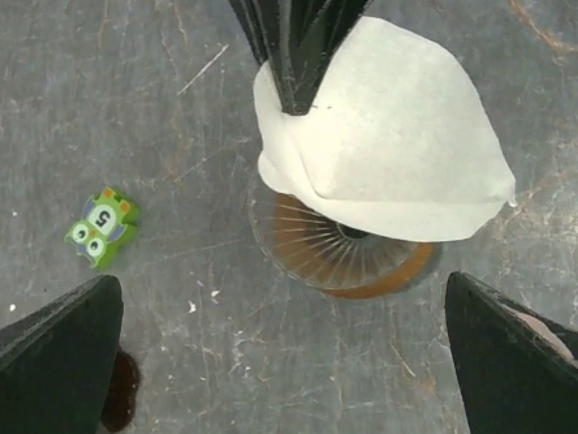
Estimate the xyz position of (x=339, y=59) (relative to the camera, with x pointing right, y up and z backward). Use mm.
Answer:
(21, 67, -238)

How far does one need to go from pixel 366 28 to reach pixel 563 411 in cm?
18.4

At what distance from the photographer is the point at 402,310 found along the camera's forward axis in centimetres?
45.7

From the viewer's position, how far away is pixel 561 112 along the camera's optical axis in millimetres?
449

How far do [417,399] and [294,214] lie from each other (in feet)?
0.66

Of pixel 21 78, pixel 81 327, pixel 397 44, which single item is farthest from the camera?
pixel 21 78

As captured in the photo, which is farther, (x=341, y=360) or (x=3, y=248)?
(x=3, y=248)

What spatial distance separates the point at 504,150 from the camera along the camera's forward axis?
0.46 m

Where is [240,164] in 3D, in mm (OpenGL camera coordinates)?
(-45, 48, -524)

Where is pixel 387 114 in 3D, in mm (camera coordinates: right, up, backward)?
(41, 43, -236)

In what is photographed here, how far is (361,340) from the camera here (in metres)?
0.46

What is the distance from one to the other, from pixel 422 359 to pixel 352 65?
0.934 ft

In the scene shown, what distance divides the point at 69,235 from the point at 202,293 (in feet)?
0.48

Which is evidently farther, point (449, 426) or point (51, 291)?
point (51, 291)

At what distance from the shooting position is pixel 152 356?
51.5 cm

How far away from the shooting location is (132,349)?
52.2cm

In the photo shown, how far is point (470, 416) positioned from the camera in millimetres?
128

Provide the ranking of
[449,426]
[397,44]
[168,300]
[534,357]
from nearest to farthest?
1. [534,357]
2. [397,44]
3. [449,426]
4. [168,300]

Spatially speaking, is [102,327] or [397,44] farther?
[397,44]

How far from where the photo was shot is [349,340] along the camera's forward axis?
466 mm

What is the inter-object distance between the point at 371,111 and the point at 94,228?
1.233ft

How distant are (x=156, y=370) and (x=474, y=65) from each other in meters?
0.39

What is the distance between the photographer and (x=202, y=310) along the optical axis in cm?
50.8
